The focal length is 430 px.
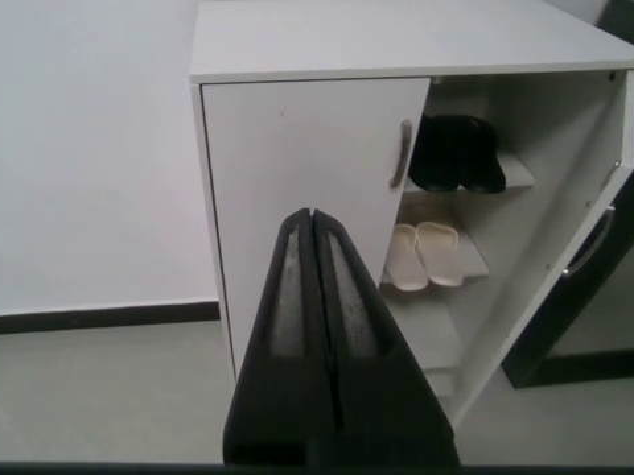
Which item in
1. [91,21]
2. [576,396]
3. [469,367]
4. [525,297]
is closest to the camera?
[91,21]

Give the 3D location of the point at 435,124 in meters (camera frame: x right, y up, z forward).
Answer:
(0.190, 0.184, 0.733)

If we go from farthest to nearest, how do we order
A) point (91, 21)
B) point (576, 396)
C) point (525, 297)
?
point (576, 396) > point (525, 297) > point (91, 21)

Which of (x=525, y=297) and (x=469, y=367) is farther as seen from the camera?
(x=469, y=367)

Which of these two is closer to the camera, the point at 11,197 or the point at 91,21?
the point at 91,21

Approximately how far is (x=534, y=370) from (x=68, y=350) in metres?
1.070

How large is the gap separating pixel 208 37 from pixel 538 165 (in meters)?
0.507

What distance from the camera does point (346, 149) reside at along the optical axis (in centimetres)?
50.6

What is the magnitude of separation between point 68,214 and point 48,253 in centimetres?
12.8

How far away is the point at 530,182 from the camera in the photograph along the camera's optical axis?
690 mm

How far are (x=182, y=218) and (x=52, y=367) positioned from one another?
501 mm

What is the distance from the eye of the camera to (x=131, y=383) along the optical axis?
965 mm

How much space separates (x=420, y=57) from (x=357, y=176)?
0.145 metres

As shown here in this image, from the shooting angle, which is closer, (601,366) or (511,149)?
(511,149)

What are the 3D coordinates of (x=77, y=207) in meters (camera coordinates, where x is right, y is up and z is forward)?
(-0.470, 0.059, 0.812)

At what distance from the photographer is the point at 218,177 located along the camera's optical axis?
49.4cm

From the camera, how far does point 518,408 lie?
1035 mm

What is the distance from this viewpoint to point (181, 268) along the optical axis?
972 mm

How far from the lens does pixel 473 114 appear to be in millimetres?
826

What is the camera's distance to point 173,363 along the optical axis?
100.9 cm

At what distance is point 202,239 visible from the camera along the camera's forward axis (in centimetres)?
92.0

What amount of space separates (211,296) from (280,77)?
2.374 ft

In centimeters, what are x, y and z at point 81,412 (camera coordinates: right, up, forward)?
(-52.1, -38.7, 90.8)
